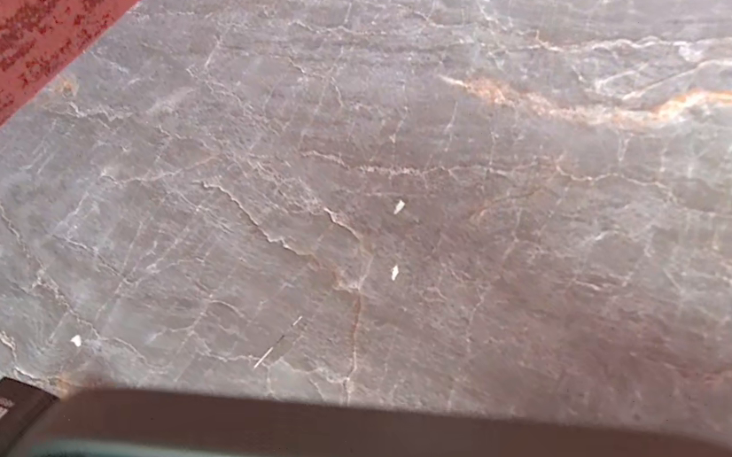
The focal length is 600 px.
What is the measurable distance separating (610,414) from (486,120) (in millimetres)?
129

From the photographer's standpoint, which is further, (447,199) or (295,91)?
(295,91)

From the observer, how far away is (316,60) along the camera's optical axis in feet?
1.027

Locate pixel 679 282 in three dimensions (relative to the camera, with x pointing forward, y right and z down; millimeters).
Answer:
(191, 106, 17)

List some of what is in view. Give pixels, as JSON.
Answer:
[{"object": "phone", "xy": [422, 437]}]

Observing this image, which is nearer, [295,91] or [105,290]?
[105,290]

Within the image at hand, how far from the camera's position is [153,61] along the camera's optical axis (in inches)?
13.97

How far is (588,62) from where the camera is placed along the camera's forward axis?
0.842ft

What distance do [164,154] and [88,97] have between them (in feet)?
0.245

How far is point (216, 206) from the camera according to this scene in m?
0.278

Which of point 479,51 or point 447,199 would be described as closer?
point 447,199

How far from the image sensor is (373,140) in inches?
10.69

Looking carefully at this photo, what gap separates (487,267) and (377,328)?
0.046 m

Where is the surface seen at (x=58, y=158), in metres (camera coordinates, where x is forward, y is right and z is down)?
(0.333, -0.154, -0.030)

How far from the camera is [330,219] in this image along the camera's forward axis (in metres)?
0.254

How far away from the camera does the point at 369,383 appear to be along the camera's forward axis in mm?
207

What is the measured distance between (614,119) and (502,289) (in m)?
0.083

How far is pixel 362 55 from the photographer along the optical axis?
0.305m
